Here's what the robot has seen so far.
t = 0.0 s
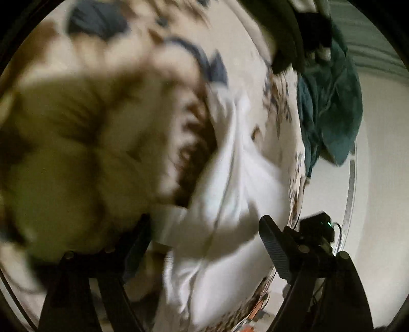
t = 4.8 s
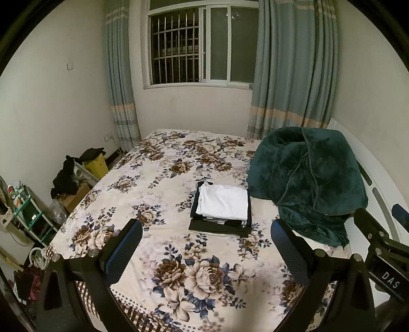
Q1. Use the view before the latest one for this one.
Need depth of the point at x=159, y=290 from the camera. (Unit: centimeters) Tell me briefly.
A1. The camera depth at the point at x=159, y=290 is 10.2 centimetres.

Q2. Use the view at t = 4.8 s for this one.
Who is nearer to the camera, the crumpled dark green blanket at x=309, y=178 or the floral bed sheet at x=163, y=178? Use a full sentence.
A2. Of the crumpled dark green blanket at x=309, y=178 and the floral bed sheet at x=163, y=178, the lower depth value goes to the crumpled dark green blanket.

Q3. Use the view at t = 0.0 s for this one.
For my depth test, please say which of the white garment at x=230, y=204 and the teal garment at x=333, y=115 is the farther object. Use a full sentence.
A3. As for the white garment at x=230, y=204 and the teal garment at x=333, y=115, the farther away is the teal garment.

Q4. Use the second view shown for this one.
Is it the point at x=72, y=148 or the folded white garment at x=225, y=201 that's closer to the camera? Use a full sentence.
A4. Between the point at x=72, y=148 and the folded white garment at x=225, y=201, the one that comes first in depth is the folded white garment at x=225, y=201.

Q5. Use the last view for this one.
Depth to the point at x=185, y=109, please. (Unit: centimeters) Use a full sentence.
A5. From the lens, the point at x=185, y=109 is about 158.4 centimetres away.

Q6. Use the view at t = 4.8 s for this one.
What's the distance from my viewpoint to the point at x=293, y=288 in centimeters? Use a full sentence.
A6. Along the camera's viewing axis, the point at x=293, y=288 is 42.0 centimetres out.

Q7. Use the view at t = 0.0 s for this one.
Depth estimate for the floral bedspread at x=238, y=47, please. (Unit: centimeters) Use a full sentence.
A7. Seen from the camera, the floral bedspread at x=238, y=47 lies at a depth of 14.9 centimetres.

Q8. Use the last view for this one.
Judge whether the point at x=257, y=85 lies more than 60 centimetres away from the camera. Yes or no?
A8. Yes

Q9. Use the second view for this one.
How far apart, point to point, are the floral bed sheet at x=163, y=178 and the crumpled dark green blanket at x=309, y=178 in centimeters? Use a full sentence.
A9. The real-world distance between the floral bed sheet at x=163, y=178 and the crumpled dark green blanket at x=309, y=178 is approximately 84.6 centimetres.

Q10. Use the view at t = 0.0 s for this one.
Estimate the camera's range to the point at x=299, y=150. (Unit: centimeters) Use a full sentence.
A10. The distance between the lens and the point at x=299, y=150 is 45.8 centimetres.

